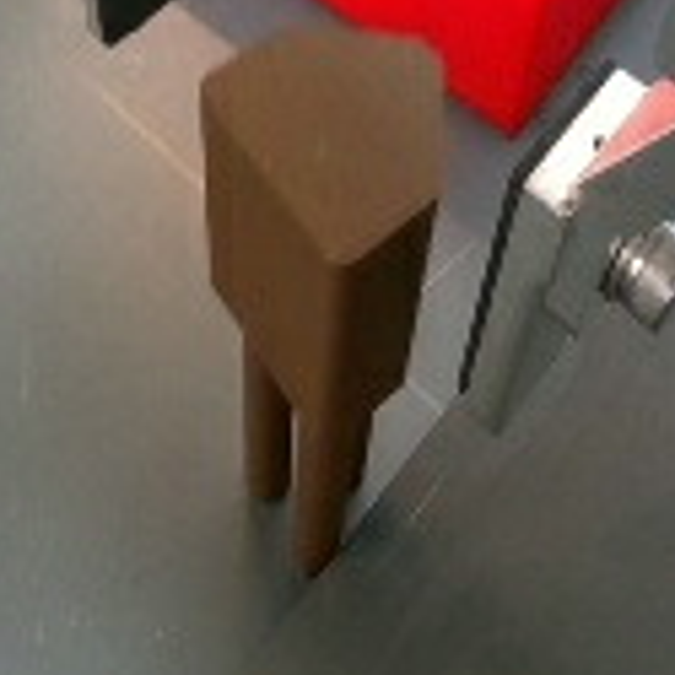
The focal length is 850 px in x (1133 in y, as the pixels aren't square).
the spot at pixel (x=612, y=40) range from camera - 0.313 m.
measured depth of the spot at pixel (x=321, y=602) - 0.193 m.
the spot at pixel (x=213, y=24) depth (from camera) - 0.303 m.
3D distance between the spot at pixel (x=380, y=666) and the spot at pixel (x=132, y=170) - 0.155 m.
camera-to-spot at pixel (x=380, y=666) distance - 0.165 m.
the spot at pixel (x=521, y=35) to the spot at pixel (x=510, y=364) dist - 0.155 m.
